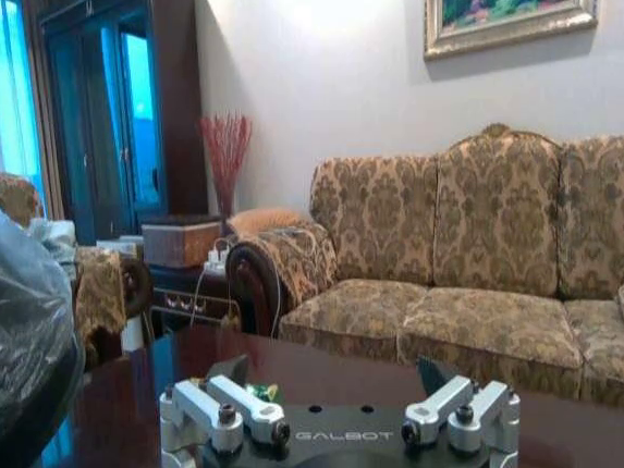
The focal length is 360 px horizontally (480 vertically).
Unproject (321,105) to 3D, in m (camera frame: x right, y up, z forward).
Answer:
(0.067, 0.665, 2.451)

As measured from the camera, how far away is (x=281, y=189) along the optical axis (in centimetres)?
266.7

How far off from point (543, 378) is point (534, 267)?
0.64 metres

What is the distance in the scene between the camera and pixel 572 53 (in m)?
1.76

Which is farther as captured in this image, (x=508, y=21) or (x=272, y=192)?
(x=272, y=192)

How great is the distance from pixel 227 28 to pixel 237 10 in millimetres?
142

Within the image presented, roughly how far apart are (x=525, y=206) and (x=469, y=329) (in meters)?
0.69

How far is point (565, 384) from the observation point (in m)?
1.02

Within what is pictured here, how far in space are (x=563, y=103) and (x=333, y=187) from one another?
48.50 inches

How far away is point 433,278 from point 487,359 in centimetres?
68.6

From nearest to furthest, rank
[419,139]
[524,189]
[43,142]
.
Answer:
[524,189], [419,139], [43,142]

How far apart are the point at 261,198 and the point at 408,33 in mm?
1351

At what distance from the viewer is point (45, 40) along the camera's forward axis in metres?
3.40

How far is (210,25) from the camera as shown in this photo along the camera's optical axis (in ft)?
9.40

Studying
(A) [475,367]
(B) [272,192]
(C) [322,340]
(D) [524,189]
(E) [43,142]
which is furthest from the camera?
(E) [43,142]

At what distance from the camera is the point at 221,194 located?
2.70 metres

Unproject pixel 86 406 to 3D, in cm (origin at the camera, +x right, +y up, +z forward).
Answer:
(-51.7, -29.7, 79.5)

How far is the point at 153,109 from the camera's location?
2668mm

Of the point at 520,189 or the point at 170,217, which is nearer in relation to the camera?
the point at 520,189

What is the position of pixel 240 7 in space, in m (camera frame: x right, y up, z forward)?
(-0.545, 1.287, 2.708)

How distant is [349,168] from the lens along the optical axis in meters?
2.08

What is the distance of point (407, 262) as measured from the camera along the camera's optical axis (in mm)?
1856
